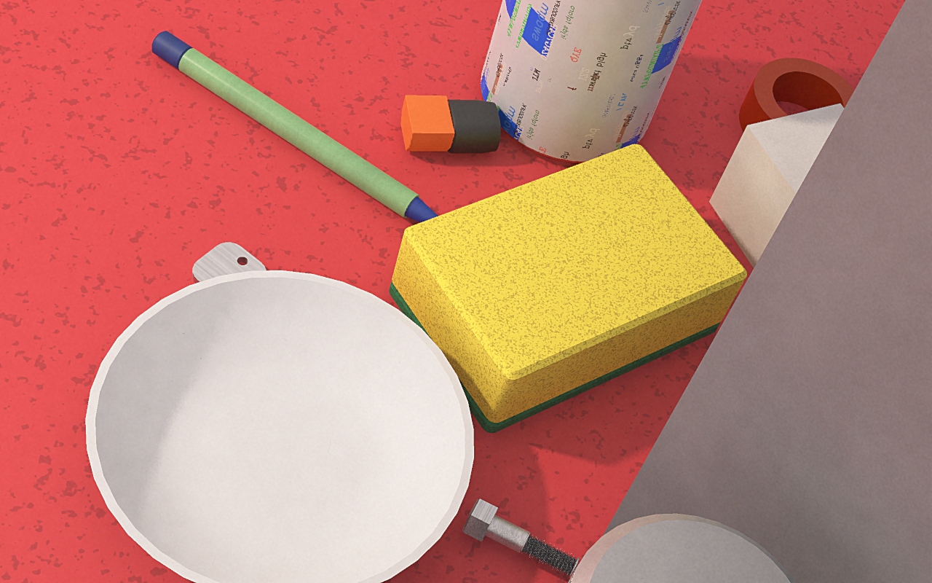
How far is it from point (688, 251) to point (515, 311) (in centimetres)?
7.6

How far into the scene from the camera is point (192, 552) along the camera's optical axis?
481 millimetres

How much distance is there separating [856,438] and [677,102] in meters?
0.305

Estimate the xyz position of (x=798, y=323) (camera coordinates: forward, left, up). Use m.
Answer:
(0.386, -0.084, -0.008)

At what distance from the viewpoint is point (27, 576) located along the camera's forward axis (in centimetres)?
47.8

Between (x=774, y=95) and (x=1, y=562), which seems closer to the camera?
(x=1, y=562)

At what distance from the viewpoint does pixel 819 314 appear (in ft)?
1.240

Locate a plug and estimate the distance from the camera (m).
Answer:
(450, 124), 0.608 m

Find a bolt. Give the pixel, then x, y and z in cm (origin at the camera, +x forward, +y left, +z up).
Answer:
(514, 537), at (50.9, -1.6, -8.2)

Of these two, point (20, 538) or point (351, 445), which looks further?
point (351, 445)

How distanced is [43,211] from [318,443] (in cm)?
13.9

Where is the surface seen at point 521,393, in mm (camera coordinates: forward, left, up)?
(528, -19, -35)

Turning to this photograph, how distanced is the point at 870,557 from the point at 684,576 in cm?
5.4

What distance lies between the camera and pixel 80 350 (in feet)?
1.741

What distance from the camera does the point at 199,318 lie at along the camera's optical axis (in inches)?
20.70

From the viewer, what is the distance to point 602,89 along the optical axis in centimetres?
59.2

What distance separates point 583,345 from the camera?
0.529 meters

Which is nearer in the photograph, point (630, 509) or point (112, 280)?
point (630, 509)

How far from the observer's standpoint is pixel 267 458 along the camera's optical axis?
51.5 centimetres
